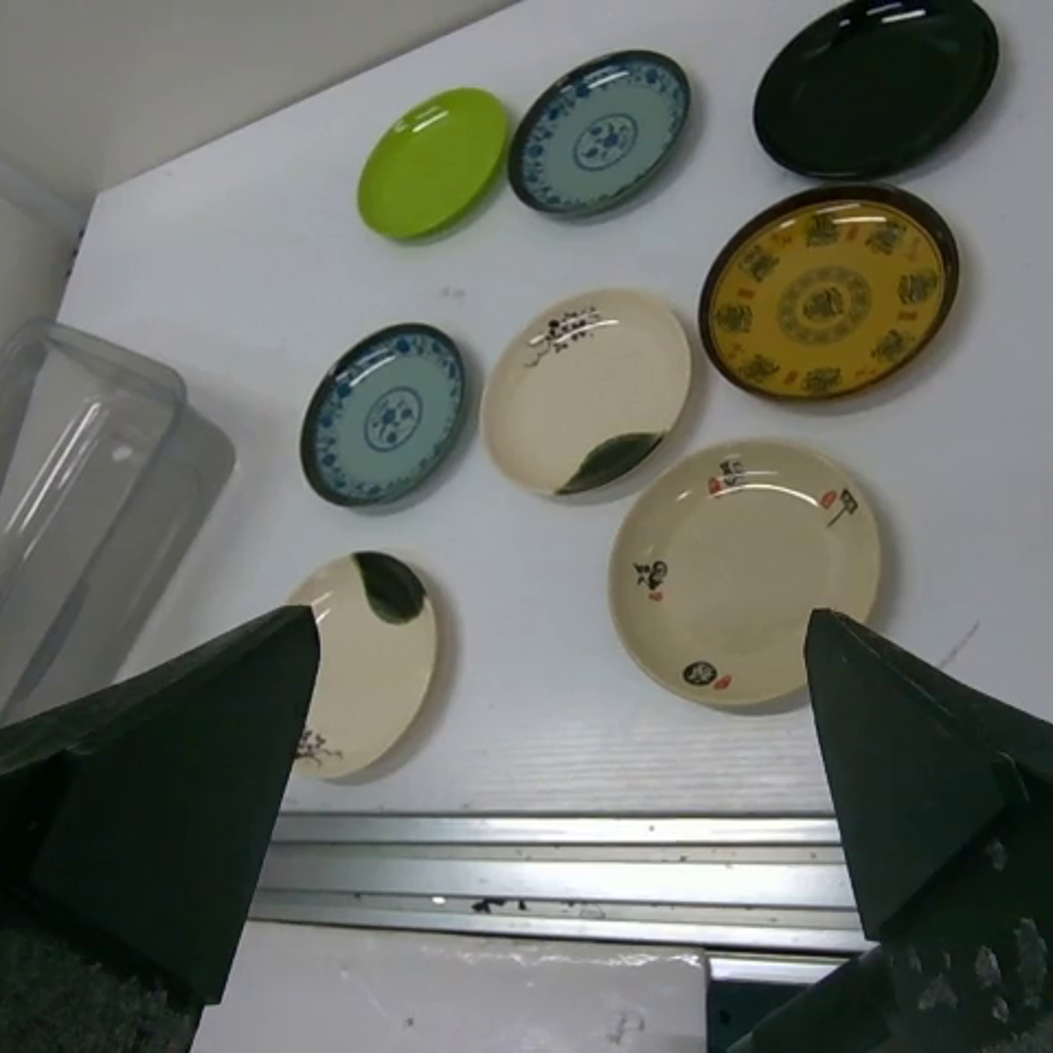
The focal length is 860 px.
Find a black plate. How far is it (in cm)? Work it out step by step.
Pixel: (880, 82)
Endpoints: (760, 89), (988, 89)
Size in the image = 988 - 760 = 228 px
Actual size ≈ 14.5 cm
Distance from the camera = focal length * actual size / size in the image = 860 * 14.5 / 228 = 54.7 cm
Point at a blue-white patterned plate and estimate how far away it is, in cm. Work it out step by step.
Pixel: (597, 137)
Endpoints: (528, 206), (672, 61)
Size in the image = sqrt((672 - 528)^2 + (206 - 61)^2) = 204 px
Actual size ≈ 14.9 cm
Distance from the camera = focal length * actual size / size in the image = 860 * 14.9 / 204 = 62.8 cm
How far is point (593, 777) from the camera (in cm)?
47.6
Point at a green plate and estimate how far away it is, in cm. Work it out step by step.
Pixel: (435, 163)
Endpoints: (372, 226), (497, 100)
Size in the image = sqrt((497 - 372)^2 + (226 - 100)^2) = 177 px
Actual size ≈ 14.7 cm
Distance from the camera = focal length * actual size / size in the image = 860 * 14.7 / 177 = 71.4 cm
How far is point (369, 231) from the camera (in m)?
0.745
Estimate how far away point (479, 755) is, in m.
0.513
